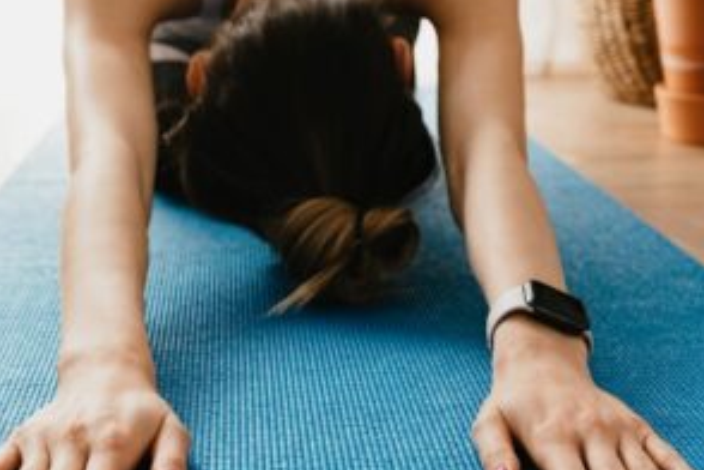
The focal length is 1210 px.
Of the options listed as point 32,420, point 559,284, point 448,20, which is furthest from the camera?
point 448,20

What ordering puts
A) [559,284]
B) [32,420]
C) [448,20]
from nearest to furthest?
[32,420], [559,284], [448,20]

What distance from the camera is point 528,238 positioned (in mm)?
1330

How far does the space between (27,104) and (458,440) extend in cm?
231

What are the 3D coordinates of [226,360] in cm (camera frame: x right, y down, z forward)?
(-14, 14, 136)

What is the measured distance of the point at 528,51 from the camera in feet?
12.1

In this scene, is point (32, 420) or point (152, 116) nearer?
point (32, 420)

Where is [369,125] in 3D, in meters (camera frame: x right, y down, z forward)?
(0.02, -0.13, 1.44)

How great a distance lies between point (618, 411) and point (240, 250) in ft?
2.63

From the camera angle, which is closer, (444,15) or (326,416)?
(326,416)

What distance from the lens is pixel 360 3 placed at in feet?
4.60

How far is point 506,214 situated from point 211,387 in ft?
1.24

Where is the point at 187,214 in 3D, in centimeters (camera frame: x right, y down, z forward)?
(-28, -3, 204)

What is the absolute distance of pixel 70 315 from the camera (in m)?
1.21

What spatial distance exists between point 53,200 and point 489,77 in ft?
3.01

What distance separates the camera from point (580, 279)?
5.51 ft

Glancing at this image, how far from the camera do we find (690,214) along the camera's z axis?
2.08 meters

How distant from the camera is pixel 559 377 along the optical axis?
117 centimetres

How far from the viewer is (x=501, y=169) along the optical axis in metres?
1.41

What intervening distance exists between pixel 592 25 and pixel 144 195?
2.08m

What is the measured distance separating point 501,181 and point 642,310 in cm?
29

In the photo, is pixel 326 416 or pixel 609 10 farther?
pixel 609 10

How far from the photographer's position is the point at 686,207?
2135mm
